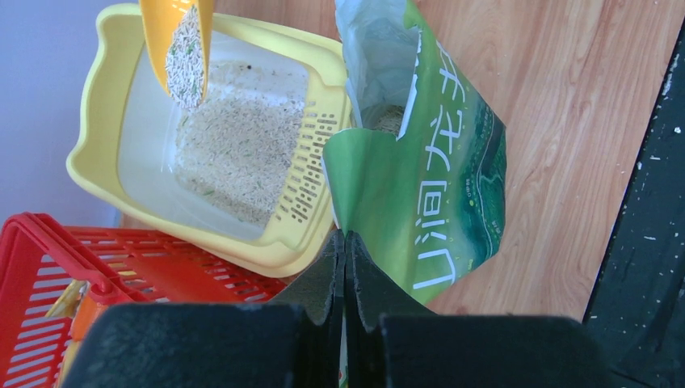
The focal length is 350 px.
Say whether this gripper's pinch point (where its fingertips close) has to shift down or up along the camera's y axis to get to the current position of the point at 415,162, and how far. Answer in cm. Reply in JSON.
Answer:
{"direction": "up", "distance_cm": 3.9}

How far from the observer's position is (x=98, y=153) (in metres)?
0.462

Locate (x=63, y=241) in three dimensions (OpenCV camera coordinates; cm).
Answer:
(-25.8, 4.0, 31.2)

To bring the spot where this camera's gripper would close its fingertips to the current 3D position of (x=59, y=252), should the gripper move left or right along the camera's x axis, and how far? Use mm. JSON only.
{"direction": "left", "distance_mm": 247}

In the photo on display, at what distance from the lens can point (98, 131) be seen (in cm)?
45.9

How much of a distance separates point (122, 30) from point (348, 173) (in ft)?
1.431

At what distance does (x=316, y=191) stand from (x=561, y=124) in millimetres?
271

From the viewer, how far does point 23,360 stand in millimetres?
395

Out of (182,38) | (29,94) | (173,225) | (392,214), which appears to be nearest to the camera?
(392,214)

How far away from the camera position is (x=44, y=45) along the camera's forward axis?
493 millimetres

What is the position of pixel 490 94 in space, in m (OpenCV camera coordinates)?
(0.161, -0.118, 0.396)

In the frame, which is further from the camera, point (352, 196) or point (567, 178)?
point (567, 178)

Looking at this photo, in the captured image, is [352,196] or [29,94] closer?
[352,196]

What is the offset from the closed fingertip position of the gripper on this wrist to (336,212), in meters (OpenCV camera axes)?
(-0.004, -0.011, 0.000)

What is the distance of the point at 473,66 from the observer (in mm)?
403

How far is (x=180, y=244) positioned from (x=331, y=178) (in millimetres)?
368

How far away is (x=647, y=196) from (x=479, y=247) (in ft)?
0.667

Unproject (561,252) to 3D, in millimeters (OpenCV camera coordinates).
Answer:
(227, 59, 369)

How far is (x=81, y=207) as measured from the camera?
1.958 ft

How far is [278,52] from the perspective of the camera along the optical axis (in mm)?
371

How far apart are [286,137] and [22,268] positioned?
321mm

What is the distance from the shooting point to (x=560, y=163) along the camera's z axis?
370 millimetres

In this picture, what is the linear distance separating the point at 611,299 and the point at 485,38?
1.019 ft

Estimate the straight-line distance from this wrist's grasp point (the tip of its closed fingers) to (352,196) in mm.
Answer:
18

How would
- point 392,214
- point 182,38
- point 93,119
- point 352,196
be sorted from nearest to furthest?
point 352,196
point 392,214
point 182,38
point 93,119

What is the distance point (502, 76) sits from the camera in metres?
0.391

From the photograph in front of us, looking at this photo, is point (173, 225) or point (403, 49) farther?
point (173, 225)
